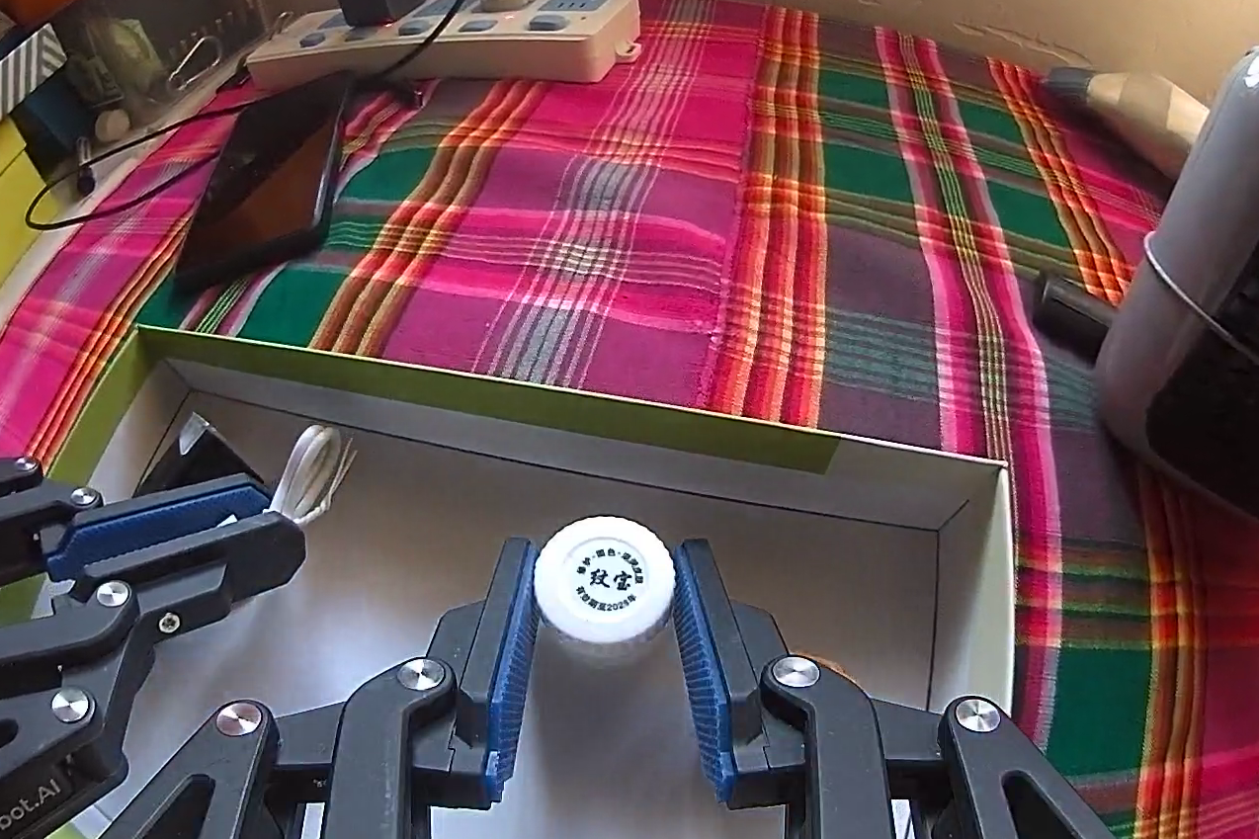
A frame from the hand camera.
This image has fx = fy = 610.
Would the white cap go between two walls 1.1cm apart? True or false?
False.
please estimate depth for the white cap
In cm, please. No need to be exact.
11cm.
